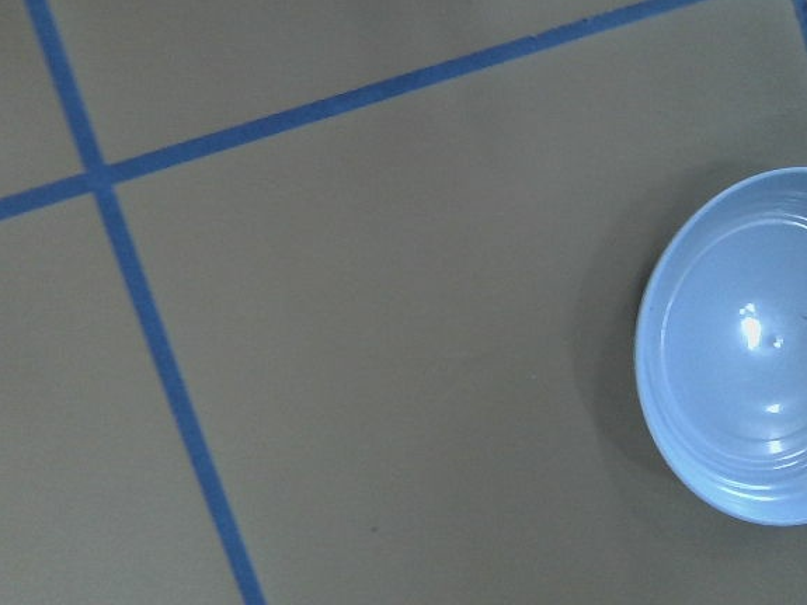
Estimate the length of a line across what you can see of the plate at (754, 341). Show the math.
True span ≈ 19.1 cm
Edge pixels: (754, 177), (754, 521)
Apparent span = 521 - 177 = 344 px
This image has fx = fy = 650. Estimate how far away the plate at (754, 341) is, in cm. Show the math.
Depth = focal length · true span / apparent span = 650 · 19.1 / 344 = 36.1 cm
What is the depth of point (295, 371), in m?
0.34
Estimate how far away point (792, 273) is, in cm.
38.6
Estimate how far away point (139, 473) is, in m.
0.32
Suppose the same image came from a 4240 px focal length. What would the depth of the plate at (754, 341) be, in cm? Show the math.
Depth = focal length · true span / apparent span = 4240 · 19.1 / 344 = 235.4 cm
